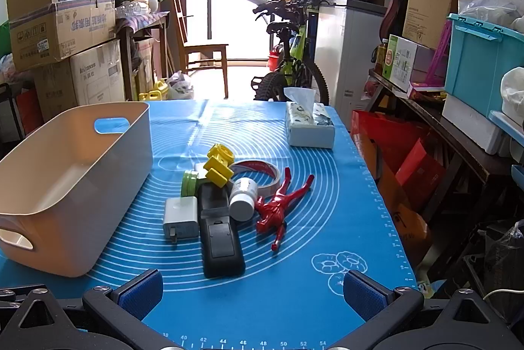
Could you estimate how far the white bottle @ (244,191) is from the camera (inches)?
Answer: Its depth is about 14.3in.
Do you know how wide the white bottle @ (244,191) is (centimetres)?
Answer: Probably around 3.2cm.
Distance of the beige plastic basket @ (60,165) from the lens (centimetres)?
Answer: I'd say 42.1cm.
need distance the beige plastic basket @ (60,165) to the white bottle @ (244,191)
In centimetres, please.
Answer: I get 35.3cm.
